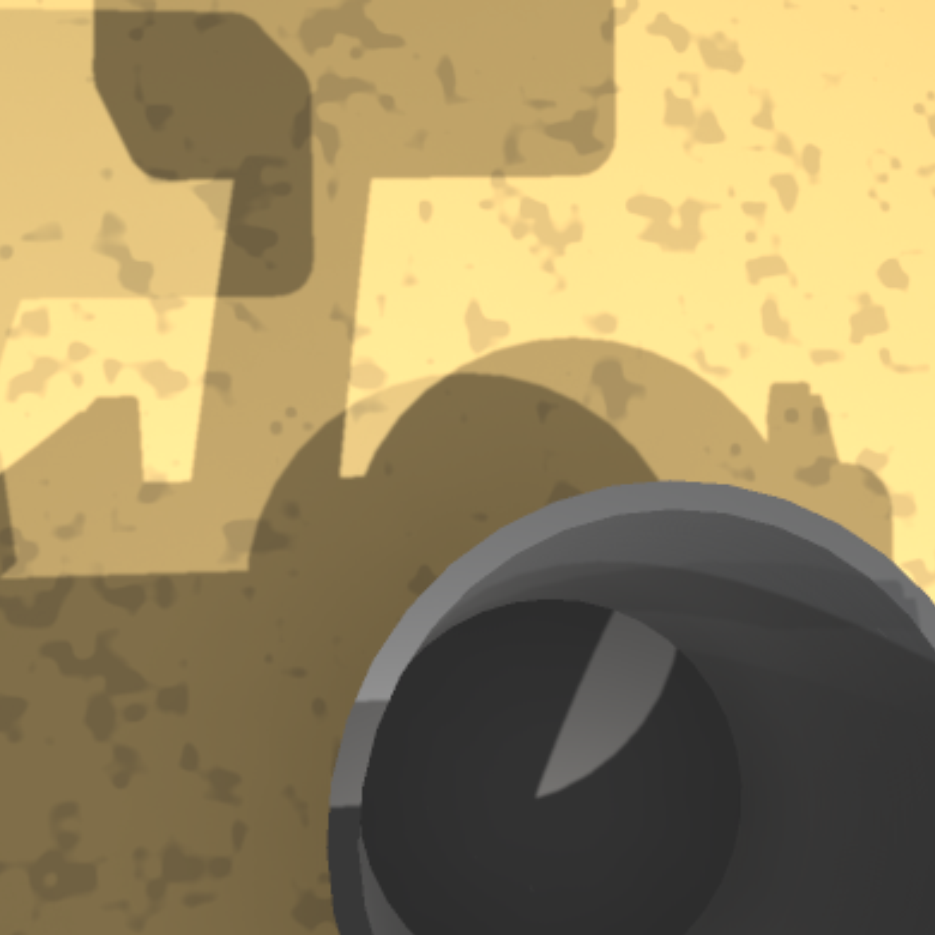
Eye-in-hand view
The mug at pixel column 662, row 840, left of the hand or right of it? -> Right.
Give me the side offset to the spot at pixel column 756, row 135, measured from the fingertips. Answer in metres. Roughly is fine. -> Right: 0.04 m.
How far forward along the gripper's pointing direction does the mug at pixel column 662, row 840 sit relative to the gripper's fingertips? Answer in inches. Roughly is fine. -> 4 in.
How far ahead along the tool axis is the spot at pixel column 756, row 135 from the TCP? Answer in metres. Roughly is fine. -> 0.19 m.
